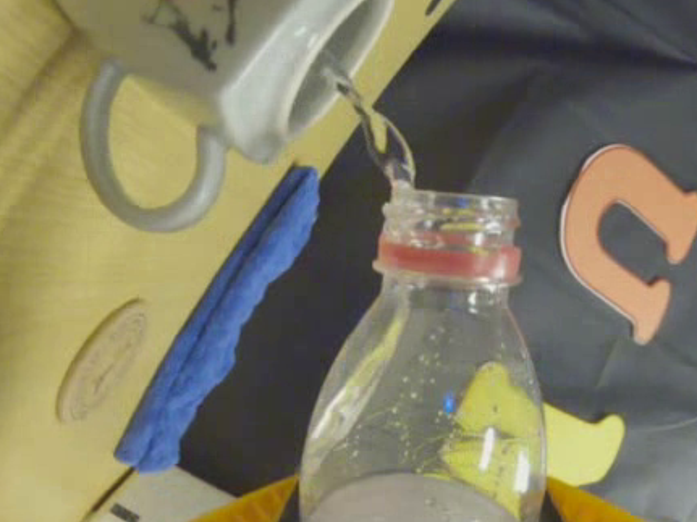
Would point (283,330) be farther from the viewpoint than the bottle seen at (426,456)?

Yes

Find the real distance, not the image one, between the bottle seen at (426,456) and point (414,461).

0.3cm

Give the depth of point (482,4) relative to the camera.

86.0cm

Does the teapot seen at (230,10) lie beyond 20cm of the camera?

No

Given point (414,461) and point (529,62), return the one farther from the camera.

Point (529,62)

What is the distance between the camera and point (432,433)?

10.6cm

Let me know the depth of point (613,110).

85.9cm

